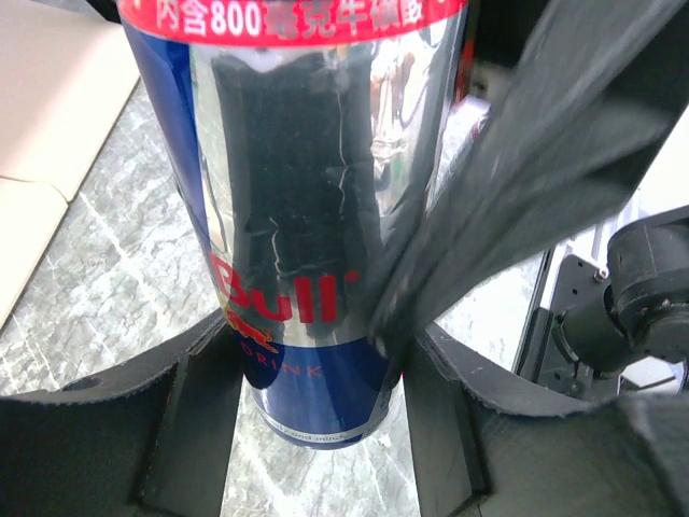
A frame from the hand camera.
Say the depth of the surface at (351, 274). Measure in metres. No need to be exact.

0.08

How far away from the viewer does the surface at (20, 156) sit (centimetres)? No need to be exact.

32

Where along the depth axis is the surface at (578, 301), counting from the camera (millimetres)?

409

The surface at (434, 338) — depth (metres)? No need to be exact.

0.11

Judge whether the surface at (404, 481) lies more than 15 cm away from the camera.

Yes

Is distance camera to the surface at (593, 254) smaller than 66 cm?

Yes

